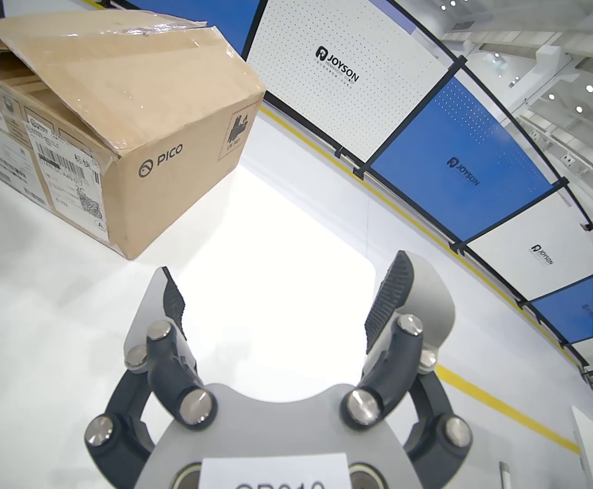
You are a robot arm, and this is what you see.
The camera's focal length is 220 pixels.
Camera-to-spot at <299, 53> range? (in centimeters) No need to be exact. Spell it out. One hundred eighty-three centimetres.
Which is further into the scene, the spot at <135, 153> or the spot at <198, 9>? The spot at <198, 9>.
Checking: how far is the spot at <467, 174> from my camera right now? (in centimeters) No need to be exact. Spell it out. Two hundred three centimetres.
Estimate how far the spot at <161, 179> lies from the spot at <198, 9> in the physical scene. (in centimeters) No need to be exact. Spell it out. Two hundred fifty-five centimetres.
What's the depth of the spot at <268, 72> in this frame? (in centimeters) No need to be exact. Spell it out. Two hundred centimetres.
Am I right that the spot at <161, 179> is closer to the camera than the spot at <212, 171>, or not? True or false? True.
